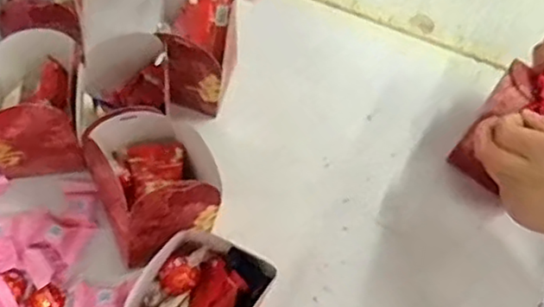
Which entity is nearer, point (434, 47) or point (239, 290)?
point (239, 290)

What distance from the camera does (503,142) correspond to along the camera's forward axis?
0.55 metres

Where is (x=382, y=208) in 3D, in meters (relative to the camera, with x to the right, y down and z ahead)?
(0.100, 0.051, 0.624)

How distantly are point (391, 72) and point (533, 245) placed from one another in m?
0.21

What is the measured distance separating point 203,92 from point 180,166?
9.3 centimetres

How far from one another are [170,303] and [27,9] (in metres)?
0.28

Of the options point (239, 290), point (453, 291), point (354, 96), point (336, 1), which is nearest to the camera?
point (239, 290)

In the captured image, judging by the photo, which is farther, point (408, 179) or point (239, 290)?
point (408, 179)

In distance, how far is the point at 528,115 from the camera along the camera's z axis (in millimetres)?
556

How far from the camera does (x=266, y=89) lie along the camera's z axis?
0.68 m

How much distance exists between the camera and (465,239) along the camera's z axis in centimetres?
63.0

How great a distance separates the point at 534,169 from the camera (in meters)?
0.54

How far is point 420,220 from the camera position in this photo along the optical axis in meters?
0.63

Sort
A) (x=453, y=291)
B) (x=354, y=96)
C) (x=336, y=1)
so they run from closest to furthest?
(x=453, y=291) < (x=354, y=96) < (x=336, y=1)

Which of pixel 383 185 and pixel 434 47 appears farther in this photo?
pixel 434 47

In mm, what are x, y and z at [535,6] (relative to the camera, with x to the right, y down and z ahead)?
(288, -162, 749)

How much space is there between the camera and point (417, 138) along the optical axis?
0.66 metres

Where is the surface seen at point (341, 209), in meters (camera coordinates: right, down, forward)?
(0.064, 0.052, 0.624)

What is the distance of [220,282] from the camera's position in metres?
0.49

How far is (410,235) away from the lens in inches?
24.38

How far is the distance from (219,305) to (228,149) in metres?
0.20

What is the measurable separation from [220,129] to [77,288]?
0.21 m

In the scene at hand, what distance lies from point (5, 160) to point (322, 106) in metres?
0.31
